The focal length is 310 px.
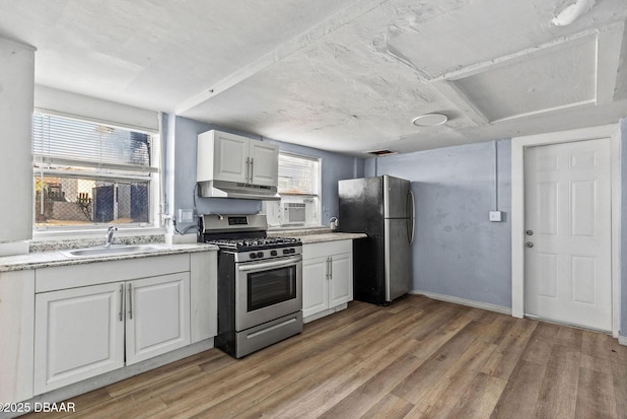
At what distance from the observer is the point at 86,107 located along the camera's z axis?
266cm

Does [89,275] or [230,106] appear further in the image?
[230,106]

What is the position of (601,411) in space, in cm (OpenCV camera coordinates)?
(177, 124, 188)

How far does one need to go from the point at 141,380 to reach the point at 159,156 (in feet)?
6.42

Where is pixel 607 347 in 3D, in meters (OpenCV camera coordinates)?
(2.66, 1.25, 2.76)

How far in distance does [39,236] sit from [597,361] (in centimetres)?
455

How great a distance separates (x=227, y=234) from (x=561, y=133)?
375cm

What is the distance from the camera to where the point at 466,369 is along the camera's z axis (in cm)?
238

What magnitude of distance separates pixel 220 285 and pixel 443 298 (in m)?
3.06

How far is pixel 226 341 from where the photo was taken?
264 centimetres

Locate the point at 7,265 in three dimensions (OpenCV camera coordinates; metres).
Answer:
(-1.74, 0.32, 1.78)

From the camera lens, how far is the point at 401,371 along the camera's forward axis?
2.35 meters

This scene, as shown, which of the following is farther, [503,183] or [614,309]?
[503,183]

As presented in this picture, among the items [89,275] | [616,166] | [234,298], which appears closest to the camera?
[89,275]

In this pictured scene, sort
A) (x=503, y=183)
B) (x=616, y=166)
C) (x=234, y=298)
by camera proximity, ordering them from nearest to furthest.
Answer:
(x=234, y=298) → (x=616, y=166) → (x=503, y=183)

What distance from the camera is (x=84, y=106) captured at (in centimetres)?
265

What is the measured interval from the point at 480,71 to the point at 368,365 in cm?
227

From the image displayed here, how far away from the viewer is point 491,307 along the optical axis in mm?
3808

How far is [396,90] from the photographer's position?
7.75 feet

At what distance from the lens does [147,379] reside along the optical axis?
7.33 feet

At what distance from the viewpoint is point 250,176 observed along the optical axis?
3233 millimetres

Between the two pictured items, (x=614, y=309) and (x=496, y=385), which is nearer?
(x=496, y=385)

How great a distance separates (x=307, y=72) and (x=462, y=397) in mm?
2385
